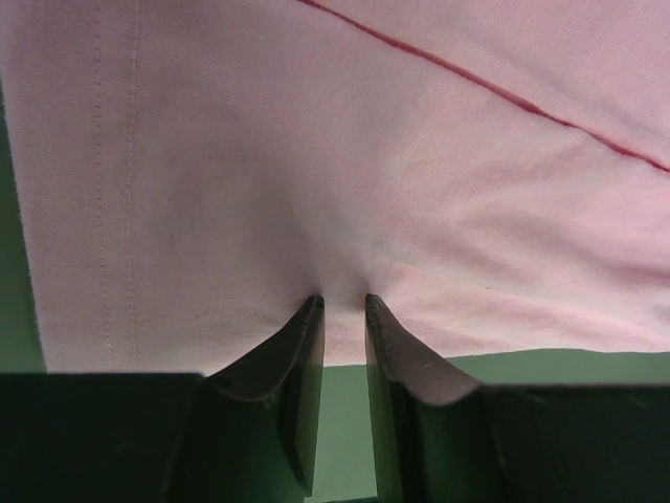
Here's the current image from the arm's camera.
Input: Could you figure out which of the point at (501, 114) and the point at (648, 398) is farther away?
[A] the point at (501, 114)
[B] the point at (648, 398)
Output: [A] the point at (501, 114)
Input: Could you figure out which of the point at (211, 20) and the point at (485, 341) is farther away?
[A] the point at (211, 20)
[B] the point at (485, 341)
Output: [B] the point at (485, 341)
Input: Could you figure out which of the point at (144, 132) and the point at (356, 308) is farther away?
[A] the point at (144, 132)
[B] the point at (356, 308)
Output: [B] the point at (356, 308)
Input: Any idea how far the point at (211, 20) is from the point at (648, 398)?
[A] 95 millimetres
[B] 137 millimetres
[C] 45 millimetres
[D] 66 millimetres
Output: [A] 95 millimetres
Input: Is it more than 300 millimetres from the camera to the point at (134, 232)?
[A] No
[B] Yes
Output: [A] No
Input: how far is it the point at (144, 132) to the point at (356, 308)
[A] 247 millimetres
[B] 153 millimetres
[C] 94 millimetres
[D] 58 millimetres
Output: [C] 94 millimetres
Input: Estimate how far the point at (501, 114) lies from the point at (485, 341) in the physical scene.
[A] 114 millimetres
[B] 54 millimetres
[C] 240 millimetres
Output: [A] 114 millimetres
